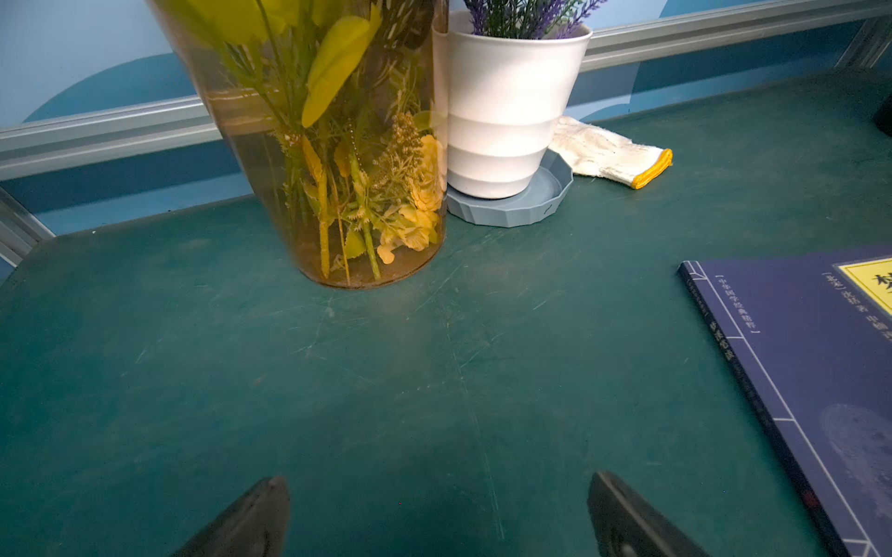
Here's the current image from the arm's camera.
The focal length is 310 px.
left/right distance from the fingertips to the blue cover seen at (797, 320)
Measure in cm. The lateral offset of the blue cover seen at (797, 320) from the gripper fingertips is 22.2 centimeters right.
In the approach direction, what's the distance between the fingertips and the blue cover seen at (797, 320) (cm)? The blue cover seen at (797, 320) lies ahead of the gripper tips, along the gripper axis, by 10.2 centimeters.
